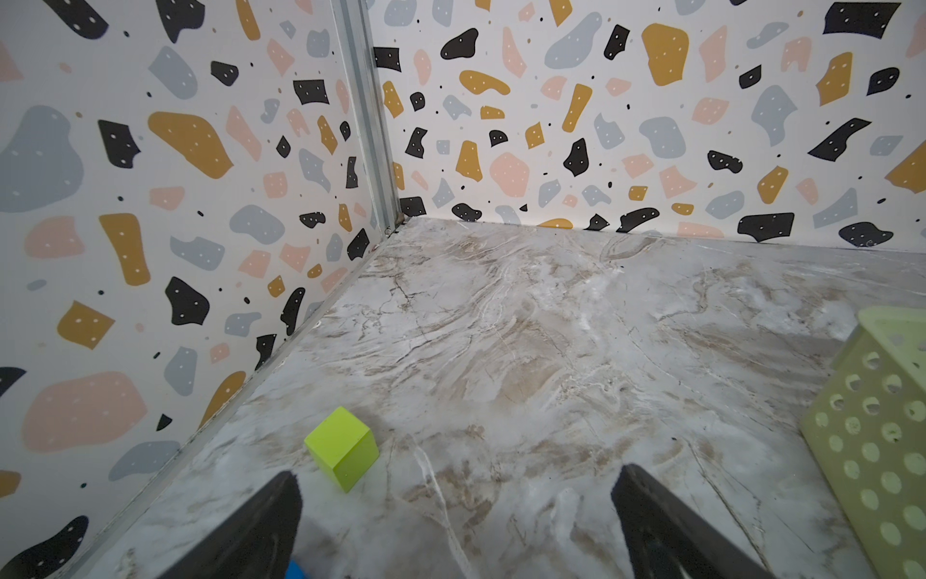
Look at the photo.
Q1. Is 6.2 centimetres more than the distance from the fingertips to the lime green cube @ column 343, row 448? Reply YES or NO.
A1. NO

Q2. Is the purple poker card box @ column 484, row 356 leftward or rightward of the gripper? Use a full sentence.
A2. I'd need a view that shows the purple poker card box, and this one doesn't.

